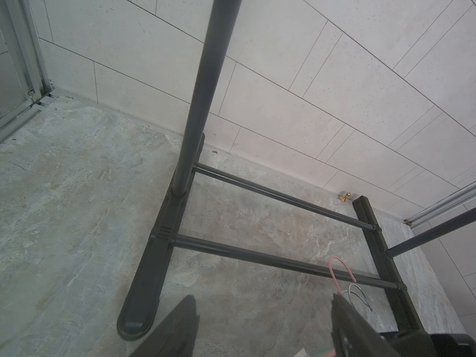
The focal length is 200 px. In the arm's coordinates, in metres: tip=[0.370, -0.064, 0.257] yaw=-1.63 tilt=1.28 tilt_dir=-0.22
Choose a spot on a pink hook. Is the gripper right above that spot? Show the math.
Pink hook: pixel (347, 268)
Going straight down, the gripper lands: below the image
Offset right in the image ≈ 0.312 m
Offset up in the image ≈ 0.154 m
Image right, in the arm's axes = (cos(yaw), sin(yaw)) = (cos(-1.63), sin(-1.63)) = (-0.059, -0.998)
Image up, in the arm's axes = (-sin(yaw), cos(yaw)) = (0.998, -0.059)
Move = offset right * image right + offset up * image up = 0.312 * (-0.059, -0.998) + 0.154 * (0.998, -0.059) = (0.135, -0.320) m
Goal = tip + move = (0.370, -0.064) + (0.135, -0.320) = (0.505, -0.384) m
Distance to move = sqrt(0.135^2 + (-0.320)^2) = 0.347 m
Lined up (within 0.02 m)? 0.347 >= 0.02, so no
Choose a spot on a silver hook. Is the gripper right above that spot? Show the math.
Silver hook: pixel (357, 294)
Going straight down, the gripper lands: below the image
Offset right in the image ≈ 0.357 m
Offset up in the image ≈ 0.118 m
Image right, in the arm's axes = (cos(yaw), sin(yaw)) = (cos(-1.63), sin(-1.63)) = (-0.059, -0.998)
Image up, in the arm's axes = (-sin(yaw), cos(yaw)) = (0.998, -0.059)
Move = offset right * image right + offset up * image up = 0.357 * (-0.059, -0.998) + 0.118 * (0.998, -0.059) = (0.097, -0.363) m
Goal = tip + move = (0.370, -0.064) + (0.097, -0.363) = (0.467, -0.427) m
Distance to move = sqrt(0.097^2 + (-0.363)^2) = 0.376 m
Lined up (within 0.02 m)? 0.376 >= 0.02, so no
